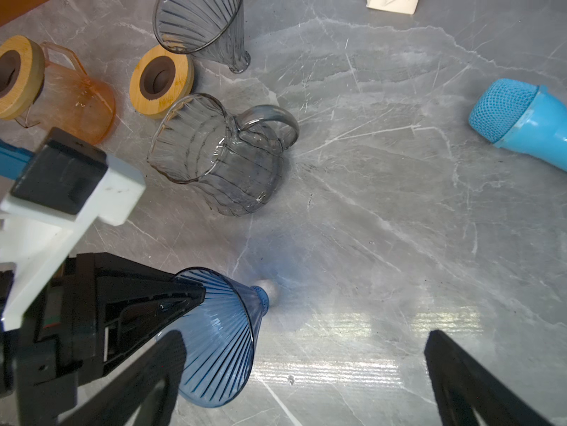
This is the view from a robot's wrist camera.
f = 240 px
If the left side of the image is trimmed away right up to the gripper, is the pitcher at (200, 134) removed?
Answer:
yes
Tap the light blue microphone on its side farthest from the wooden lid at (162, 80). Does it scoot right or left as the camera sees it?
Answer:
left
If the arm swaps the places of the wooden lid and the light blue microphone, which way does the wooden lid travel in the image, left or right?
Answer:
right
If this photo were converted to a disparity image with closer points shown lighter, which would be darker, the wooden lid or the light blue microphone?
Answer:
the wooden lid
When packing items in order from the camera's right side to its left side, would the gripper be packed after the pitcher?
Answer:
no
Suppose the wooden lid and the light blue microphone were shifted, keeping their distances from the camera, so it looked straight through both. Which would be at the back, the wooden lid or the light blue microphone?
Answer:
the wooden lid
